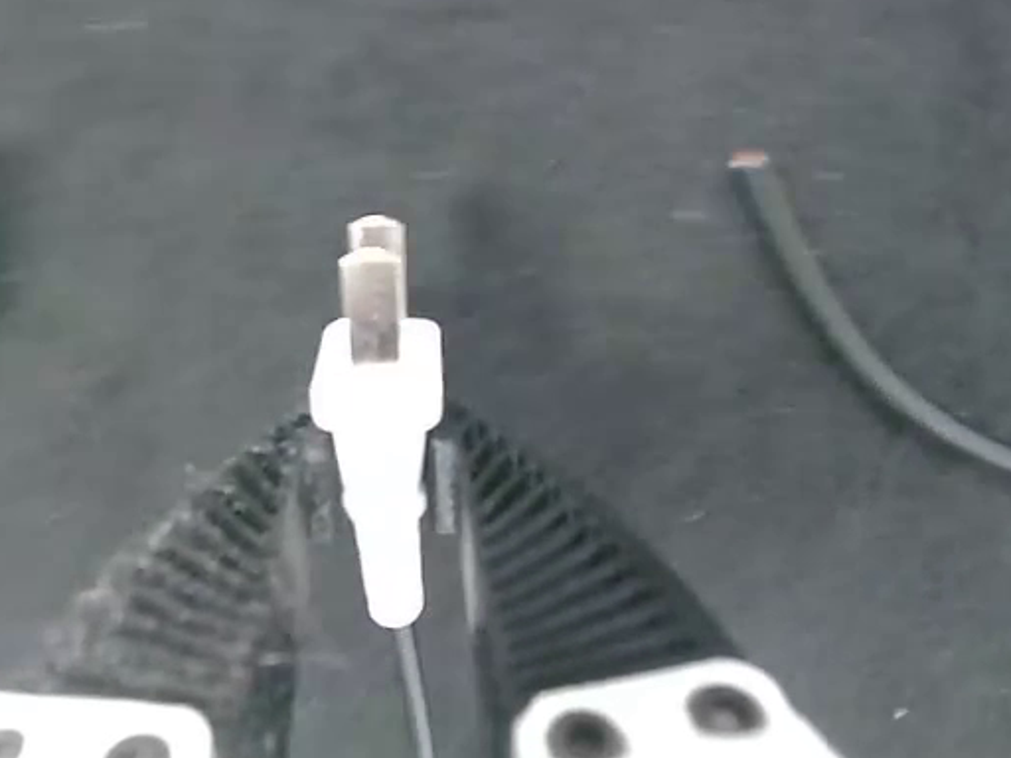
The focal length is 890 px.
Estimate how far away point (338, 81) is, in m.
0.12
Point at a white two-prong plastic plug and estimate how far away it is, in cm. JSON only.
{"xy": [376, 397], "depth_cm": 11.8}
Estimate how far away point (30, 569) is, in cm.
14.5
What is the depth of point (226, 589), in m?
0.09
